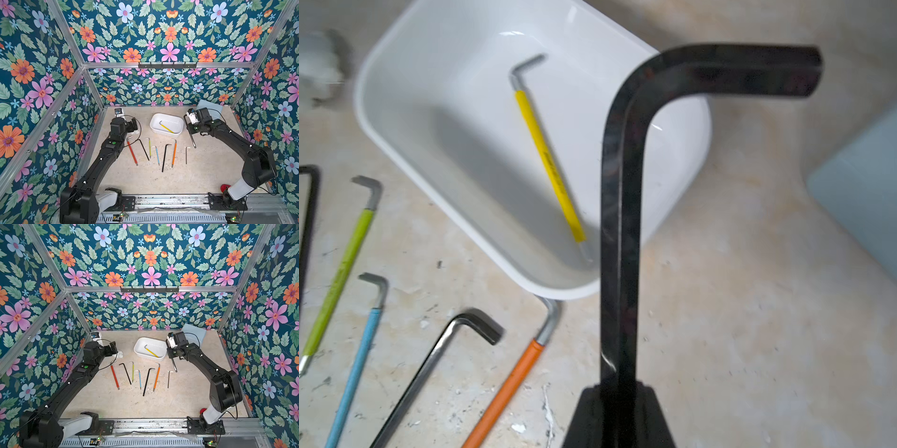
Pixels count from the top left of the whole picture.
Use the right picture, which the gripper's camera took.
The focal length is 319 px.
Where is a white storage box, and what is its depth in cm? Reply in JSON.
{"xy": [445, 94], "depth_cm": 29.1}
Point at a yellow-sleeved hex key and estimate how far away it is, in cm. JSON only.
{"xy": [550, 163], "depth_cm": 26.3}
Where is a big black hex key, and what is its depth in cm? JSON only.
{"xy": [624, 202], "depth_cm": 7.6}
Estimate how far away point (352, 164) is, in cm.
30.2
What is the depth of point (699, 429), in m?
0.220
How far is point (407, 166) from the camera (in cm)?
22.0
